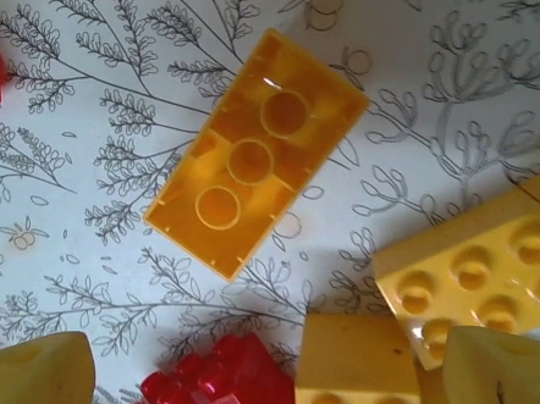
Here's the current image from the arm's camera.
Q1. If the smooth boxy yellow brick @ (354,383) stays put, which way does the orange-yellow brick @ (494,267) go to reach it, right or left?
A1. left

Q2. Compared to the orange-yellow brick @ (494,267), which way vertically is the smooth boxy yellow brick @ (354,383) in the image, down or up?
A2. down

